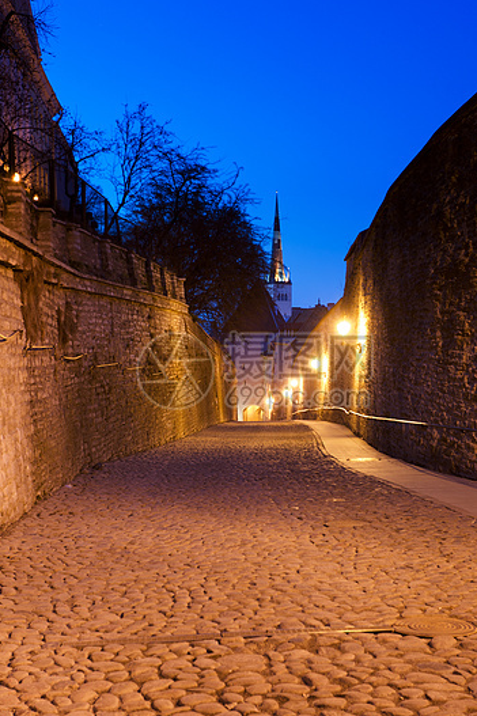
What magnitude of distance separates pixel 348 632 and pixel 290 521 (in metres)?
3.80

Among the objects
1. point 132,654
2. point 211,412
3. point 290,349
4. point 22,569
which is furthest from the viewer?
point 290,349

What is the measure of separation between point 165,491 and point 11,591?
511 centimetres

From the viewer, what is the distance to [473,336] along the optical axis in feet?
36.8

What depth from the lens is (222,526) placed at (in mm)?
8056

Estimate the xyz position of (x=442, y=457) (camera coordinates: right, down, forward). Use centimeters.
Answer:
(378, 184, 1254)

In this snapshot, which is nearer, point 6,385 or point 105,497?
point 6,385

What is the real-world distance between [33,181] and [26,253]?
11908 millimetres

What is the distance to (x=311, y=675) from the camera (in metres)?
3.87

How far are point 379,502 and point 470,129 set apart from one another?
6393 mm

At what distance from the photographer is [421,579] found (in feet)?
18.9

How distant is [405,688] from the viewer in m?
3.65

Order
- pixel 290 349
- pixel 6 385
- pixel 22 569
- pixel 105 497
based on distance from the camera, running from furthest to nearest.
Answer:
pixel 290 349
pixel 105 497
pixel 6 385
pixel 22 569

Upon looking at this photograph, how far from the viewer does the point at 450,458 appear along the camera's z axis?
39.9 ft

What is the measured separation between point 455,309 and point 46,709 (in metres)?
10.0

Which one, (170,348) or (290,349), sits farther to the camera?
(290,349)

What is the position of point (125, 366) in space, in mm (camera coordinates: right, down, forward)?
(-2736, 201, 16632)

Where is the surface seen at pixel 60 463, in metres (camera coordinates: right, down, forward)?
(-2.84, 1.69, 10.92)

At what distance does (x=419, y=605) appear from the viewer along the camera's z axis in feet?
16.7

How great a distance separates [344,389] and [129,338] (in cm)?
1183

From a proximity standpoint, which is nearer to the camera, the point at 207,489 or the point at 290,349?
the point at 207,489

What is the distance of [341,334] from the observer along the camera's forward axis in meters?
26.1

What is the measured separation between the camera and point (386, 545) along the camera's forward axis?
23.0 ft
